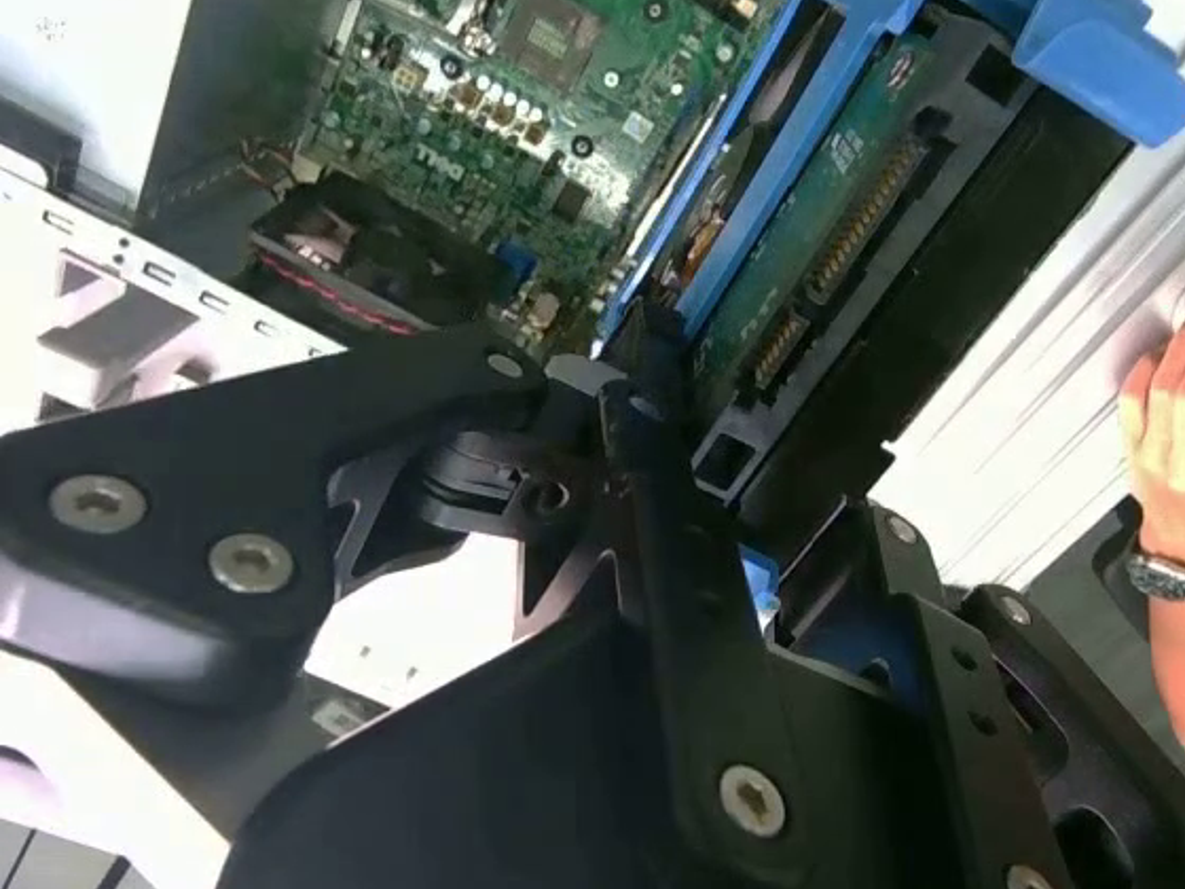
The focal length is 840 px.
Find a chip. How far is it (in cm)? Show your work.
Pixel: (553, 37)
Edges: (511, 17), (589, 56)
Size in pixels = √((589 − 511)² + (56 − 17)²) = 87 px
Physical size ≈ 4.1 cm
Distance = focal length × physical size / size in pixels = 840 × 4.1 / 87 = 39.6 cm
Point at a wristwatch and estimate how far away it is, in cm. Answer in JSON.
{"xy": [1164, 578], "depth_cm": 55.3}
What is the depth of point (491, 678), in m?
0.072
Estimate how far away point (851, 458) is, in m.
0.129
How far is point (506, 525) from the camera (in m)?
0.109
